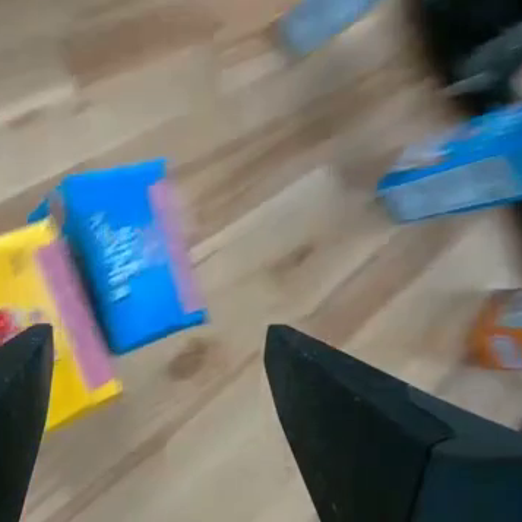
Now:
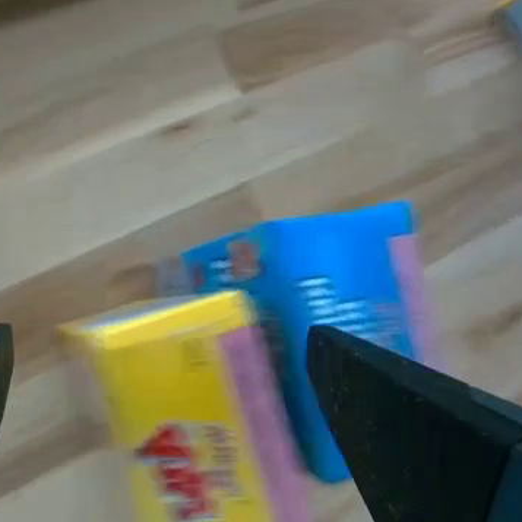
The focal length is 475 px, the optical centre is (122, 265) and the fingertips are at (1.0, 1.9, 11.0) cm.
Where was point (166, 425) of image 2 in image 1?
out of view
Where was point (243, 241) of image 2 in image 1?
[54, 197]
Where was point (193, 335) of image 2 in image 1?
[14, 251]
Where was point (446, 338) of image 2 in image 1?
[253, 276]
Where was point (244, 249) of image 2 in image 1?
[55, 202]
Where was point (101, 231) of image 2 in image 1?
out of view
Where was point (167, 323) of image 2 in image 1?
out of view
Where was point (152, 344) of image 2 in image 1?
out of view
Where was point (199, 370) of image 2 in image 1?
[20, 272]
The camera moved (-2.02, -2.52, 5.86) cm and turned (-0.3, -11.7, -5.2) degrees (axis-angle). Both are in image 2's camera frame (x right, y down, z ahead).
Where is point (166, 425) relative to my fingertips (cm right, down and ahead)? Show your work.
Match in image 1: out of view, so can't triangulate
Depth by eye: about 11.3 cm
Right of the camera = (x - centre x) * depth / focal length = (166 - 122) * 11.3 / 475 = 1.0 cm
Down from the camera = (y - centre y) * depth / focal length = (425 - 265) * 11.3 / 475 = 3.8 cm
From the fingertips = (right, down, depth) - fingertips = (1.0, 3.8, 11.3) - (1.0, 1.9, 11.0) = (0.0, 1.9, 0.3) cm
Is that point where the fingertips would close? no
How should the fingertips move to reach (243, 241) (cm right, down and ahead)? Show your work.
Match in image 1: (54, 197)
Lens distortion: small
Without the rotation = (54, 197) rotated by (0.3, 11.7, 5.2) degrees = (158, 193)
Parallax in x = 158 - 243 = -85 px
Pixels from centre = 158 - 122 = 36 px
Depth = (focal length * move right - pixels from centre * move ahead) / parallax = (475 * (-2.02) - 36 * 5.86) / (-85) = (-959.5 - 210.96) / (-85) = -1170.46 / (-85) = 13.8 cm
Right of the camera = (x - centre x) * depth / focal length = (243 - 122) * 13.8 / 475 = 3.5 cm
Down from the camera = (y - centre y) * depth / focal length = (241 - 265) * 13.8 / 475 = -0.7 cm
From the fingertips = (right, down, depth) - fingertips = (3.5, -0.7, 13.8) - (1.0, 1.9, 11.0) = (2.5, -2.6, 2.8) cm
Is that point where the fingertips would close? no
